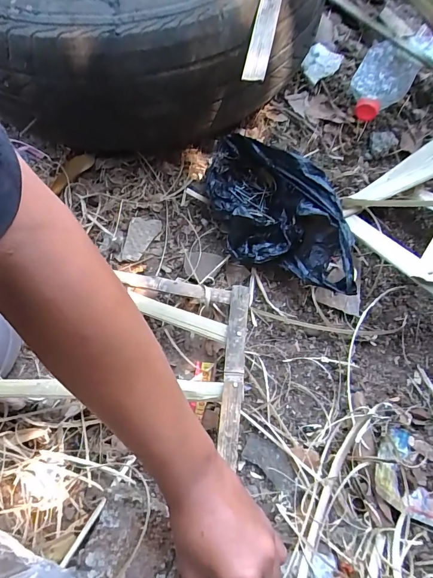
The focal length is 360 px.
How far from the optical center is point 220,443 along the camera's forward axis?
1.180ft

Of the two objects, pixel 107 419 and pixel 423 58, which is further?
pixel 423 58

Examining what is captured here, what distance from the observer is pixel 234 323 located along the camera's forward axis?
0.42 meters

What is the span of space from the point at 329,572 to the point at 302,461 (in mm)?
97

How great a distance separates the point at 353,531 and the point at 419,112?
0.64 m

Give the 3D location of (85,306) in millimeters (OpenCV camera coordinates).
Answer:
(-74, 10, 202)

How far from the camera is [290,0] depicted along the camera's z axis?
44.6cm

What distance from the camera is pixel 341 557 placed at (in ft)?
1.17

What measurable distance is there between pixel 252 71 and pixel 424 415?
42.7 centimetres

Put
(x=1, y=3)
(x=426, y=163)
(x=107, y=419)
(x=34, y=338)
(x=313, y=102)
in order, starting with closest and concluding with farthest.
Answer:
(x=34, y=338) → (x=107, y=419) → (x=1, y=3) → (x=426, y=163) → (x=313, y=102)

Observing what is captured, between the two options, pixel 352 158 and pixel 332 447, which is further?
pixel 352 158

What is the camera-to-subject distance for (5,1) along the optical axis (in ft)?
1.27

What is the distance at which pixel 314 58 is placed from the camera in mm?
619

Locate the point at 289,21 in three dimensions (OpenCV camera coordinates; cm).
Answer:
(9.4, -34.5, 46.3)

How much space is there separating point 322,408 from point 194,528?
214 mm

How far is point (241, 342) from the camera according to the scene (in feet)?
1.34

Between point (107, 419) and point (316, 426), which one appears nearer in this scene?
point (107, 419)

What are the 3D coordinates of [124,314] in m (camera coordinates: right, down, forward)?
(-0.058, 0.016, 0.225)

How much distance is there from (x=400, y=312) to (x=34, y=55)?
0.53 metres

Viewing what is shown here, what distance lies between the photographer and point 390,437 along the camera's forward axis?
0.40 metres

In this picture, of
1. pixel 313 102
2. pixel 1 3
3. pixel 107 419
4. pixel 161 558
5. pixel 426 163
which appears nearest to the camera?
pixel 107 419

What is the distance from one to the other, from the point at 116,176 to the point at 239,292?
10.69 inches

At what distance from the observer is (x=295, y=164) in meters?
0.48
